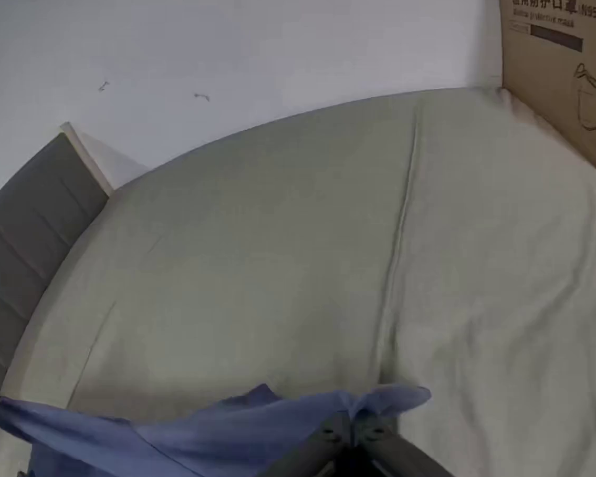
Is the point at x=571, y=301 or is the point at x=562, y=156 the farther one from the camera? Return JSON.
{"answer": "point at x=562, y=156"}

Depth order question: does the point at x=226, y=186 come after the point at x=265, y=271 going away from the camera? Return JSON.
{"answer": true}

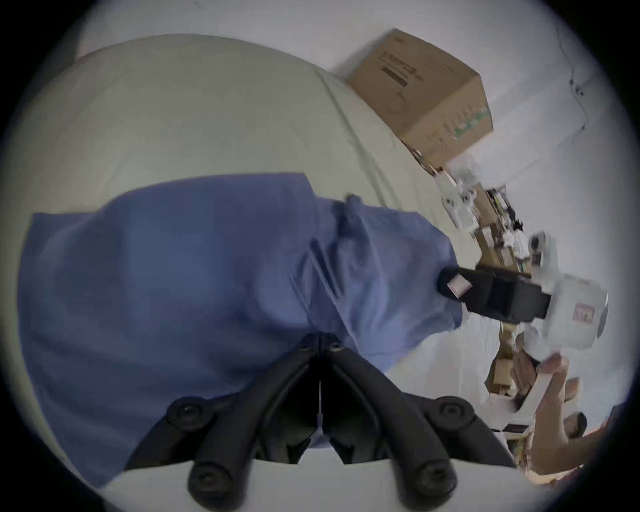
Is the point at x=248, y=228 or is the point at x=160, y=321 the farther one from the camera? Return JSON.
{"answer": "point at x=248, y=228"}

Depth order question: does the point at x=435, y=212 come after the point at x=340, y=223 going away from the camera? Return JSON.
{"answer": true}

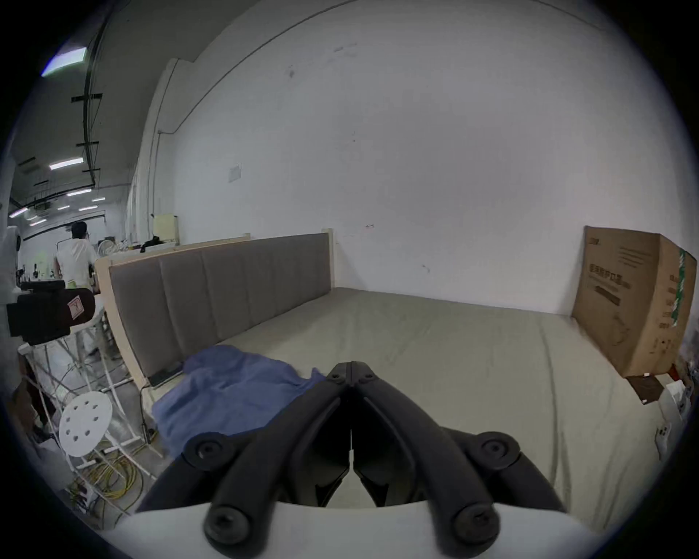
Is the point at x=191, y=182 or is the point at x=197, y=322 the farther one from the camera? Return JSON.
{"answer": "point at x=191, y=182"}

Depth order question: does the point at x=297, y=107 come after the point at x=173, y=233 going away from the camera? Return JSON.
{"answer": false}

